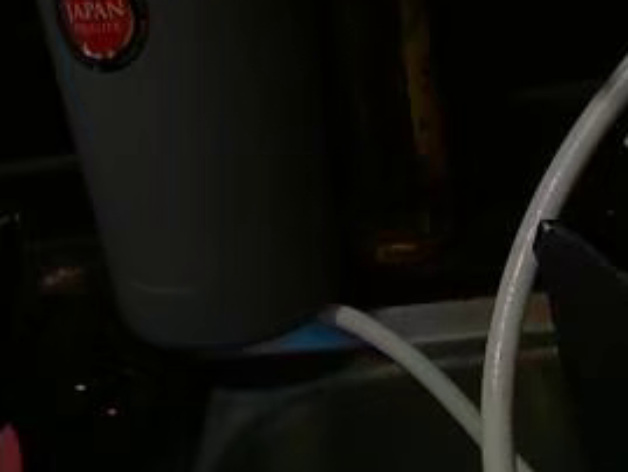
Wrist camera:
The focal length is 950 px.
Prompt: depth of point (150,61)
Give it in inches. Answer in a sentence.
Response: Point (150,61) appears at a camera distance of 14.3 in.

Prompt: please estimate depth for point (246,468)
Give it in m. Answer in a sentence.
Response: The estimated depth of point (246,468) from the camera is 0.416 m.

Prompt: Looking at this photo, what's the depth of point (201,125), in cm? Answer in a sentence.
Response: The camera sees point (201,125) at a depth of 37.8 cm.

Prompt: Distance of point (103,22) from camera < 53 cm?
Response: Yes

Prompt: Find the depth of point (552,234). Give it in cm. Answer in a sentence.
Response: Point (552,234) has a depth from the camera of 10.8 cm.

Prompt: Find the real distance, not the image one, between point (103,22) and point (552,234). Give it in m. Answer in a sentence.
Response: The 3D distance between point (103,22) and point (552,234) comes to 0.285 m.

